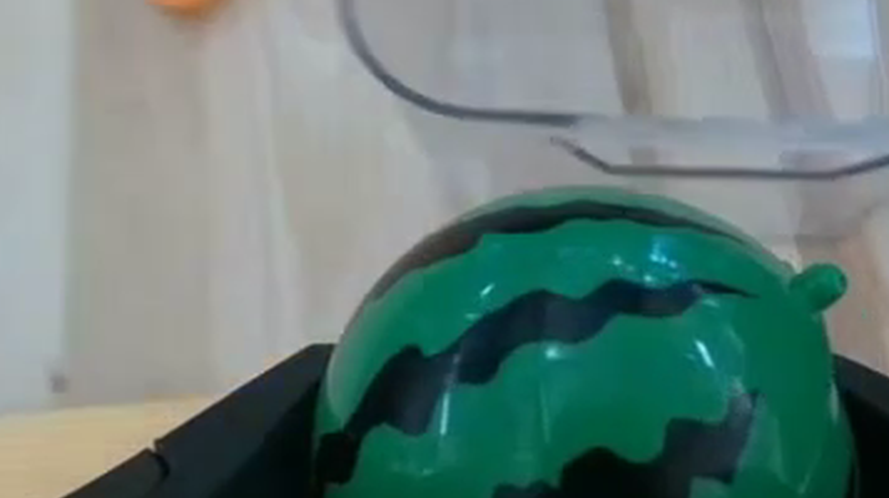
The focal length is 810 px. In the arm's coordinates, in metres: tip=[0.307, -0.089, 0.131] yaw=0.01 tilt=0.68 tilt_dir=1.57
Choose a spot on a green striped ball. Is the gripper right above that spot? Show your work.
Green striped ball: at (583, 449)
Where the gripper would land: (584, 392)
Gap right in the image: about -0.004 m
Gap up in the image: about -0.011 m
Image right, in the arm's axes = (cos(yaw), sin(yaw)) = (cos(0.01), sin(0.01)) = (1.000, 0.010)
Image up, in the arm's axes = (-sin(yaw), cos(yaw)) = (-0.010, 1.000)
Move = gap right * image right + gap up * image up = -0.004 * (1.000, 0.010) + (-0.011) * (-0.010, 1.000) = (-0.004, -0.011) m
Goal = tip + move = (0.307, -0.089) + (-0.004, -0.011) = (0.303, -0.100) m
Length of the move = sqrt((-0.004)^2 + (-0.011)^2) = 0.012 m
Lined up (within 0.02 m)? 0.012 < 0.02, so yes
